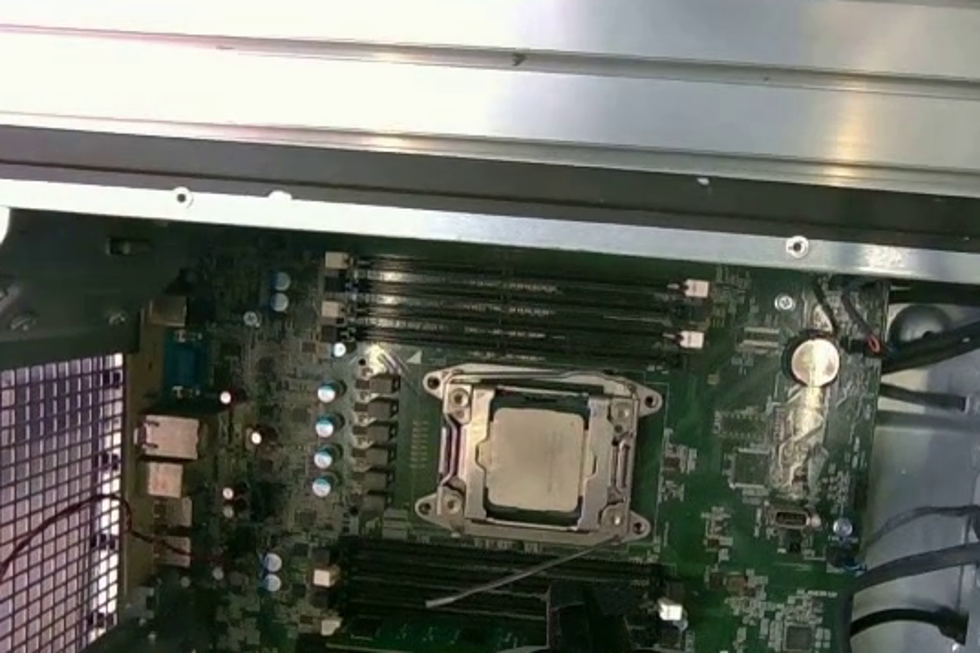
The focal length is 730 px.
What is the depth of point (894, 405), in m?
0.327
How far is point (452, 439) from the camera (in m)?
0.316
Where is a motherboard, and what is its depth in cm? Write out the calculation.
Location: (395, 438)
Opposite edges: (149, 495), (860, 527)
Size in pixels = sqrt((860 - 149)**2 + (527 - 495)**2) = 712 px
Physical size ~ 30.4 cm
Depth = focal length * physical size / size in pixels = 730 * 30.4 / 712 = 31.2 cm
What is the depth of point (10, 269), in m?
0.188
